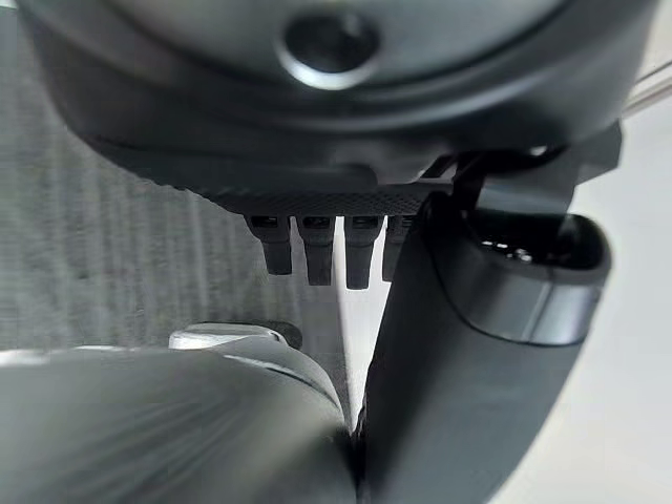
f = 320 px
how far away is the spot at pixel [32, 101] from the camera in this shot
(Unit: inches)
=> Approx. 20.0 inches
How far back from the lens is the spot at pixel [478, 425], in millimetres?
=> Approx. 65 millimetres
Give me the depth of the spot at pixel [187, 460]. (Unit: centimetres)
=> Approx. 6.2 centimetres
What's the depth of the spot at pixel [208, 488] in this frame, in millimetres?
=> Approx. 61 millimetres
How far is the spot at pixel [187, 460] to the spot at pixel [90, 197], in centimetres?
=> Approx. 63.7 centimetres
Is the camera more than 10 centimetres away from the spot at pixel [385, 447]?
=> No
